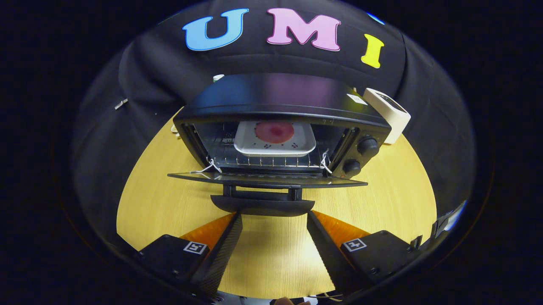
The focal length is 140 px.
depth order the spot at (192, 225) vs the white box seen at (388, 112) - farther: the white box seen at (388, 112)
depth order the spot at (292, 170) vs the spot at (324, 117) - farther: the spot at (292, 170)
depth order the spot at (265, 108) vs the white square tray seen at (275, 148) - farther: the white square tray seen at (275, 148)
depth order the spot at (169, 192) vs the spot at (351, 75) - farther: the spot at (351, 75)
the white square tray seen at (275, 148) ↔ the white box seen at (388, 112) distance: 34.3 cm
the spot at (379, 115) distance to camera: 15.0 cm
